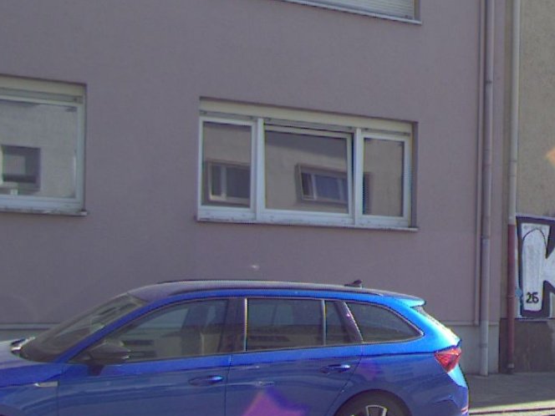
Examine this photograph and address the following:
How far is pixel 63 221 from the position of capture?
10178 millimetres

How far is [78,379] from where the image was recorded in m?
5.86

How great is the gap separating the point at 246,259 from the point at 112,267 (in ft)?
5.10

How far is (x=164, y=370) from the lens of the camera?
5973 mm

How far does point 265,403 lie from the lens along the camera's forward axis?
6157mm

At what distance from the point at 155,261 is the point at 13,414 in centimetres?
474

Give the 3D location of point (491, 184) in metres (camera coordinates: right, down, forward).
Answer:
(3.08, -0.36, 11.65)

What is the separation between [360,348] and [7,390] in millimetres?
2444

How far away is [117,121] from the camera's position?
10.4m

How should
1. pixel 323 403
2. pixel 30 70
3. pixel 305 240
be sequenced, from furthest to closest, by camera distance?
pixel 305 240 → pixel 30 70 → pixel 323 403

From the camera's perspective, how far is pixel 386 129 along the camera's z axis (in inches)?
452

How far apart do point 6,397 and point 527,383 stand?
674 cm

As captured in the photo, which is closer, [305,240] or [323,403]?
[323,403]

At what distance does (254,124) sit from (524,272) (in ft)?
14.4

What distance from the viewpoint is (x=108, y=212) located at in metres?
10.3

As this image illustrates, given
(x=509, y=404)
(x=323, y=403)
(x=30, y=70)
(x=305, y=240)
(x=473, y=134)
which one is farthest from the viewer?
(x=473, y=134)

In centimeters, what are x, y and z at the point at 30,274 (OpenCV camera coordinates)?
(-266, 74, 1004)

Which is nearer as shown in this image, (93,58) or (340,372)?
(340,372)

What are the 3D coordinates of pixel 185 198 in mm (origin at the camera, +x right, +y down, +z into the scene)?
(-1041, -99, 10513)

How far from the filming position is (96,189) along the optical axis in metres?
10.3

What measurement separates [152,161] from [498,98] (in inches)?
194

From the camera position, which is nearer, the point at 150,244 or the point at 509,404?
the point at 509,404

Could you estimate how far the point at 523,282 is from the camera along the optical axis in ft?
38.6
